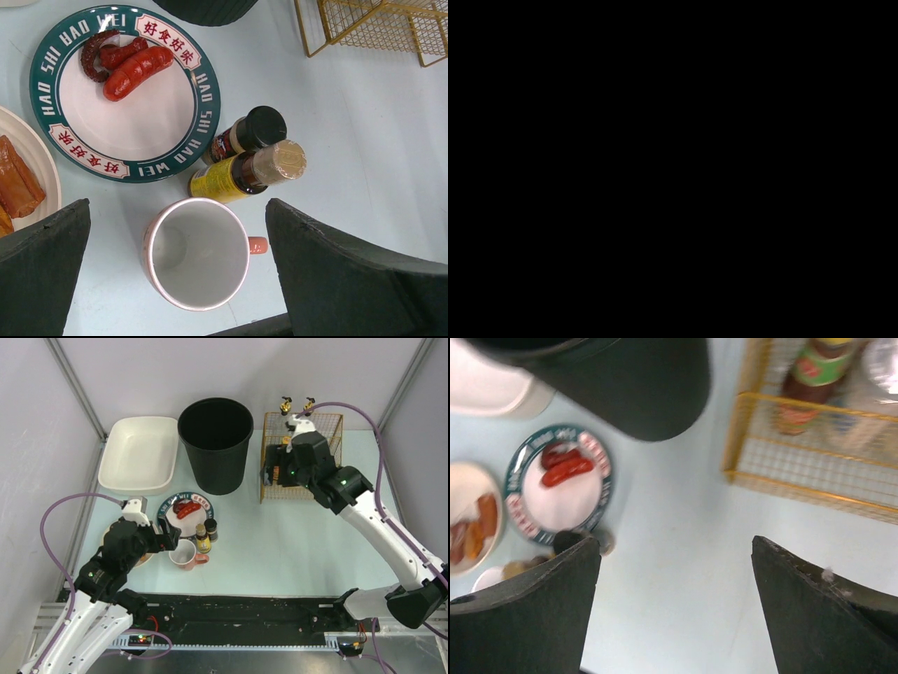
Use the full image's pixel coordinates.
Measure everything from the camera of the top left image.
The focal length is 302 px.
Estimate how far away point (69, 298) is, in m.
0.122
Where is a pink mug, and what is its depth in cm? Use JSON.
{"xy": [197, 252], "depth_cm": 29.3}
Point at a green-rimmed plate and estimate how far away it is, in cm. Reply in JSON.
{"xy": [123, 112], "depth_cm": 32.7}
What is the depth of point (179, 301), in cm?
21.0
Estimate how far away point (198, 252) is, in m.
0.292
